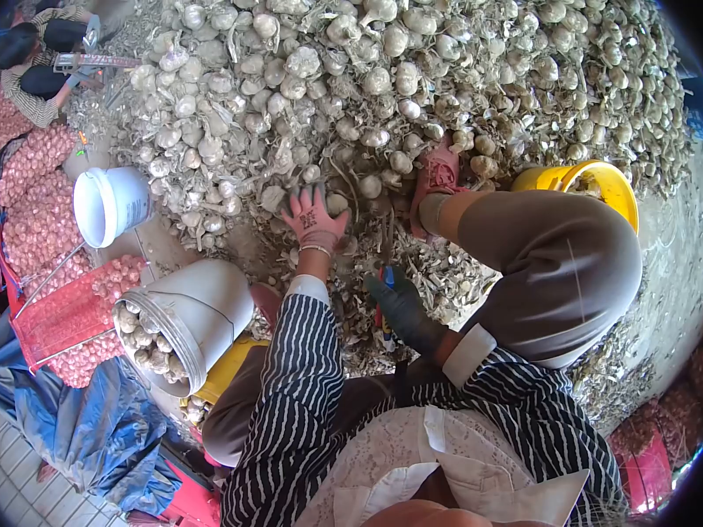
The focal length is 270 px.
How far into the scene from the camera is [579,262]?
185 millimetres

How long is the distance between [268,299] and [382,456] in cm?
59.8

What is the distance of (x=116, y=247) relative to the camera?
89.2 centimetres

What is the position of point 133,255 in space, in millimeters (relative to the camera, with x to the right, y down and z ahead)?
(-899, -33, 850)

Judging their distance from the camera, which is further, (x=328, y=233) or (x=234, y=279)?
(x=234, y=279)

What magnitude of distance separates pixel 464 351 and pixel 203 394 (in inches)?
24.88

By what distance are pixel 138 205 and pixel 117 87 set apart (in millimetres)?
615

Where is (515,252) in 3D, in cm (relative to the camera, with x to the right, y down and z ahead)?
(19.6, -1.2, 27.9)

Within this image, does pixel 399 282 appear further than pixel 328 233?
No

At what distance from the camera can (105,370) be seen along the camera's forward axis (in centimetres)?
112.3

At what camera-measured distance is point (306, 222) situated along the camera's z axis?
532 mm

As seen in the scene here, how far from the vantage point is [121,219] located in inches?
23.51

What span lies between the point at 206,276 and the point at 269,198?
0.874 ft

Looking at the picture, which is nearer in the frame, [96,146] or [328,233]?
[328,233]

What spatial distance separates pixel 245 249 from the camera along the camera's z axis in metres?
0.76

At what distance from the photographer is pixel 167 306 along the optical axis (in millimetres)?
481

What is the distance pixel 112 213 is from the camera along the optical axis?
1.780ft

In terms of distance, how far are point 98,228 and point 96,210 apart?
0.187 feet

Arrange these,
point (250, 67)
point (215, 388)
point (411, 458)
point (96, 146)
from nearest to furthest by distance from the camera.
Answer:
point (411, 458), point (250, 67), point (215, 388), point (96, 146)

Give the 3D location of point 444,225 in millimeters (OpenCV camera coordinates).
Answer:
(167, -67, 460)

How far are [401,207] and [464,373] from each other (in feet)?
1.25

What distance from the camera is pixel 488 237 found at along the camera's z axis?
0.34 meters

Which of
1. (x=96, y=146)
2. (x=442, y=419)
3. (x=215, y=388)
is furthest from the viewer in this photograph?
(x=96, y=146)
